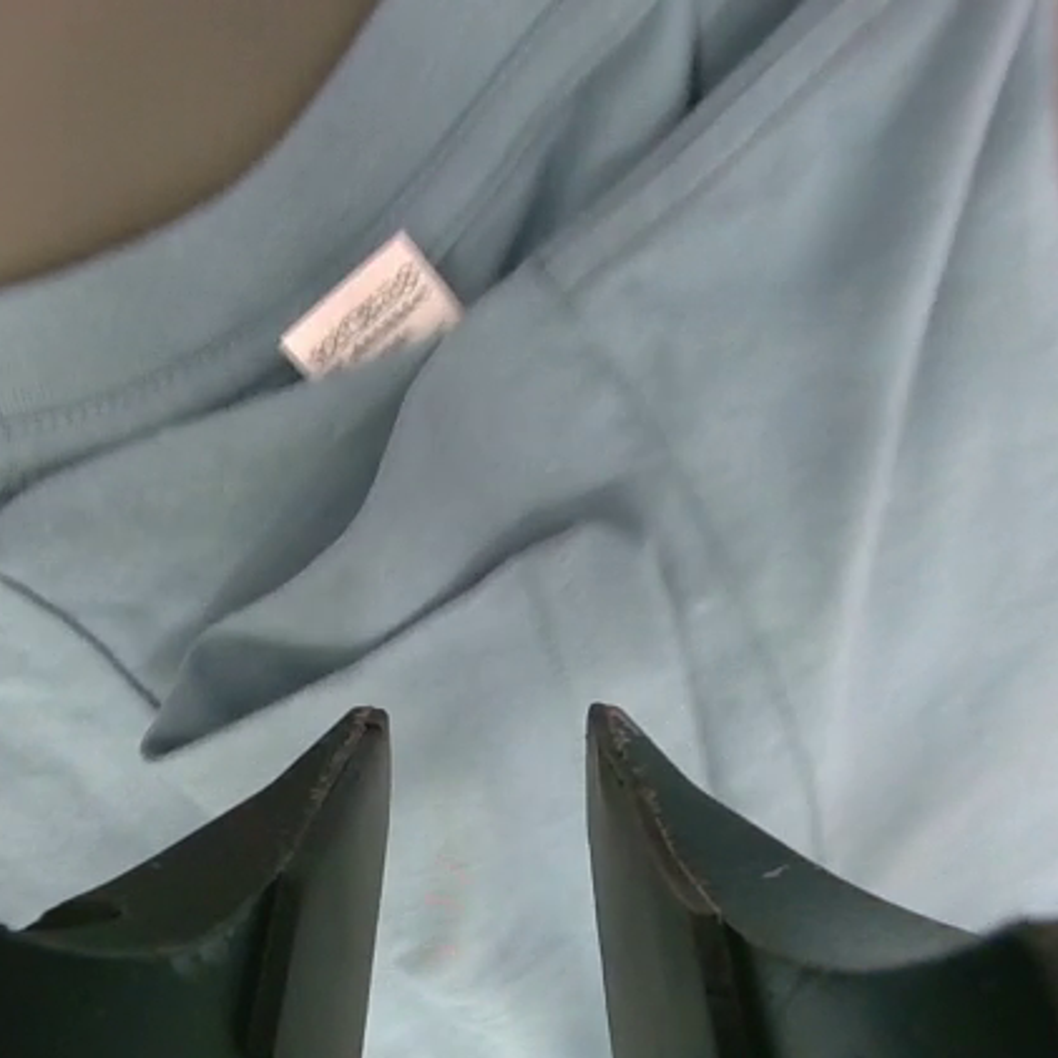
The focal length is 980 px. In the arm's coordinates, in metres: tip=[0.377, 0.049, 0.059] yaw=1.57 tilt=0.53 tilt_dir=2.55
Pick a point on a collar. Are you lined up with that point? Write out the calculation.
Collar: pixel (38, 415)
Where the gripper would land: (428, 637)
Offset right in the picture ≈ -0.058 m
Offset up in the picture ≈ 0.045 m
Picture right, in the arm's axes = (cos(yaw), sin(yaw)) = (cos(1.57), sin(1.57)) = (0.001, 1.000)
Picture up, in the arm's axes = (-sin(yaw), cos(yaw)) = (-1.000, 0.001)
Move = offset right * picture right + offset up * picture up = -0.058 * (0.001, 1.000) + 0.045 * (-1.000, 0.001) = (-0.045, -0.058) m
Goal = tip + move = (0.377, 0.049) + (-0.045, -0.058) = (0.332, -0.009) m
Length of the move = sqrt((-0.045)^2 + (-0.058)^2) = 0.073 m
Lined up (within 0.02 m)? 0.073 >= 0.02, so no
